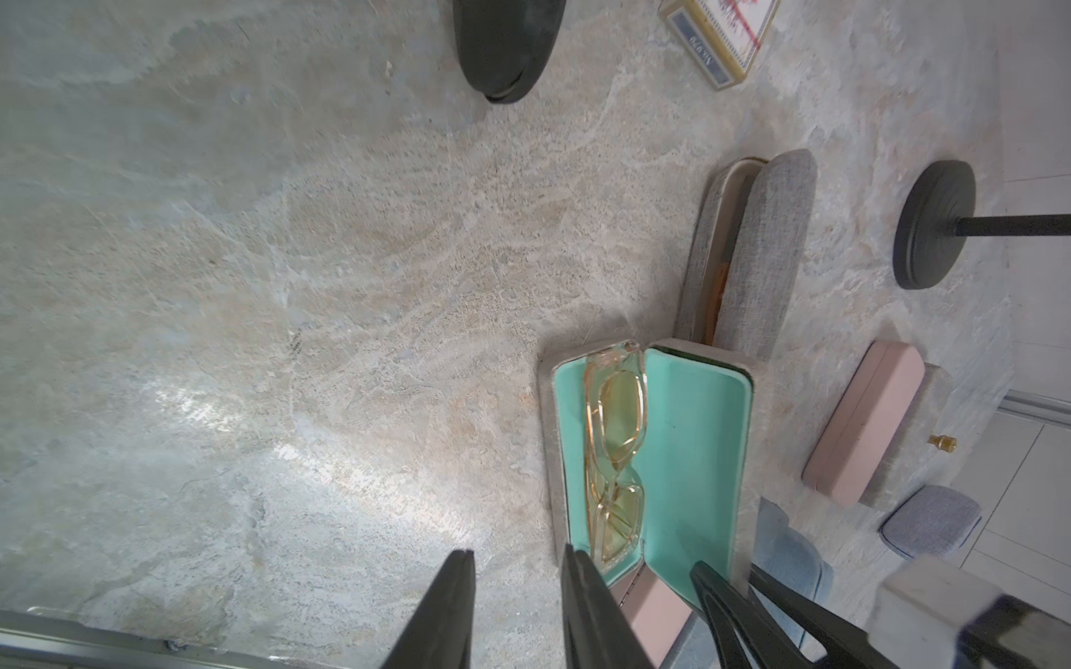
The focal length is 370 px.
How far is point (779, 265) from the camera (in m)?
0.219
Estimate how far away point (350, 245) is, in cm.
16.3
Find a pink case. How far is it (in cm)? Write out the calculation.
Position in the image: (887, 379)
Endpoints: (825, 494), (906, 344)
Size in the image = √((906 - 825)² + (494 - 344)²) = 170 px
True size ≈ 15.9 cm
Distance from the camera = focal length × true size / size in the image = 370 × 15.9 / 170 = 34.6 cm
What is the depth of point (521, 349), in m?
0.213
